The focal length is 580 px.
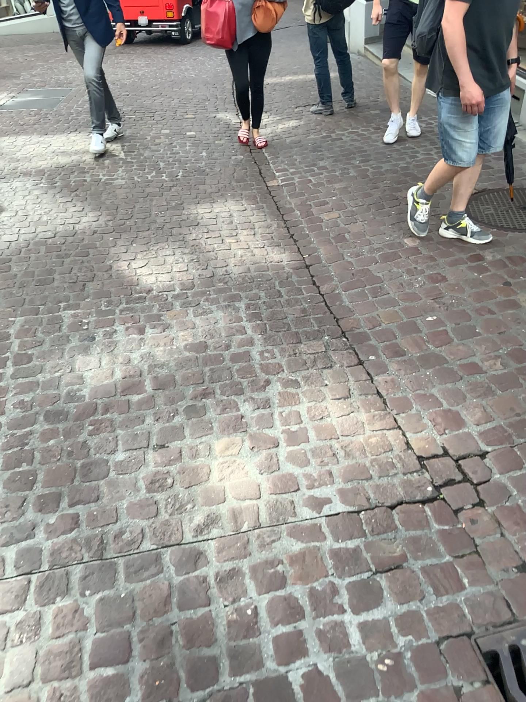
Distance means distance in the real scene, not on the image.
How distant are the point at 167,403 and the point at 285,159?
3.07m

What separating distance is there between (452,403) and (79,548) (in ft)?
4.44

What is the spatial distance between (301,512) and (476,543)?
50cm

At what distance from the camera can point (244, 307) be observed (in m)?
2.78

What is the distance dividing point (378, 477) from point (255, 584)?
1.78 ft

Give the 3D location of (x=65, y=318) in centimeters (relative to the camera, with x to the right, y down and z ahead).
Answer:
(-92, -12, 273)

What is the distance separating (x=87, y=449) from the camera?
2002mm

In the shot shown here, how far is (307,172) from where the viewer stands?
14.3 feet

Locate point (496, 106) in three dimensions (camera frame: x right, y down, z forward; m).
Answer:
(1.11, -1.12, 2.75)

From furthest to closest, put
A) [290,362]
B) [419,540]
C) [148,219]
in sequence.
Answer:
[148,219] > [290,362] > [419,540]

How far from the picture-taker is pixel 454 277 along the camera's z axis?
2.84 metres

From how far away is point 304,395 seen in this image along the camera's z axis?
222 cm

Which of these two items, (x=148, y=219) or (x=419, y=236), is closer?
(x=419, y=236)

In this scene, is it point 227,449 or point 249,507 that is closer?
point 249,507

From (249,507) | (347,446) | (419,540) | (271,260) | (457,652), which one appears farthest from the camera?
(271,260)

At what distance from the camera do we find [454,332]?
8.12ft

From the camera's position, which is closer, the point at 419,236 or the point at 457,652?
the point at 457,652

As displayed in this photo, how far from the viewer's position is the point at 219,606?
1514mm

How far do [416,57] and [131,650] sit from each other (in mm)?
2700

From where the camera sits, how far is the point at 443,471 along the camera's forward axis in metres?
1.87

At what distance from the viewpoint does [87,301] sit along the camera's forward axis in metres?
2.85

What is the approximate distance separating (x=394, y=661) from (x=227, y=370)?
4.10 feet

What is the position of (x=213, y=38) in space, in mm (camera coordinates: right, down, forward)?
(-372, -2355, 4504)
